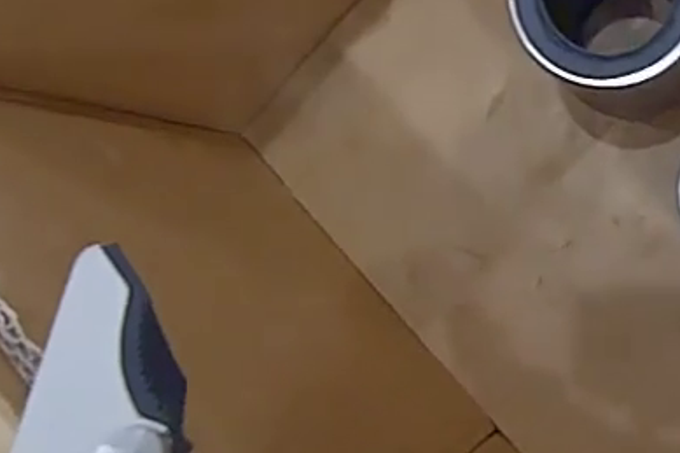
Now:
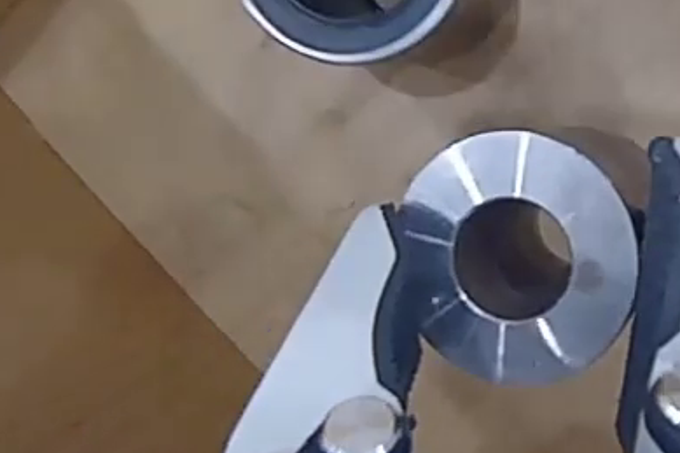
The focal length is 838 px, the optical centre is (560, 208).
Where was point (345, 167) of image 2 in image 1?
[561, 213]
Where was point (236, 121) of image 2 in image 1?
[466, 178]
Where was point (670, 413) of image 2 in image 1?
moved
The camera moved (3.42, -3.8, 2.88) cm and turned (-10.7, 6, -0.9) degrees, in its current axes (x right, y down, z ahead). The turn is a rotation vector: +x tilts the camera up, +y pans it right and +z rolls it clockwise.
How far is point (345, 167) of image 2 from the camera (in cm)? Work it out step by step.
Same point in image 1: (561, 213)
Lens distortion: small
Without the rotation = (561, 213) rotated by (10.7, -6, 0.9) degrees = (473, 54)
Parallax in x = 473 - 345 = 128 px
Pixels from centre = 473 - 560 = -87 px
Depth = (focal length × move right - pixels from centre × move ahead) / parallax = (838 × 3.42 - (-87) × 2.88) / 128 = (2865.96 - (-250.56)) / 128 = 3116.52 / 128 = 24.3 cm
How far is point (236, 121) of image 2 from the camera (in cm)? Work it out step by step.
Same point in image 1: (466, 178)
Lens distortion: small
Without the rotation = (466, 178) rotated by (10.7, -6, 0.9) degrees = (374, 14)
Parallax in x = 374 - 236 = 138 px
Pixels from centre = 374 - 560 = -186 px
Depth = (focal length × move right - pixels from centre × move ahead) / parallax = (838 × 3.42 - (-186) × 2.88) / 138 = (2865.96 - (-535.68)) / 138 = 3401.64 / 138 = 24.6 cm
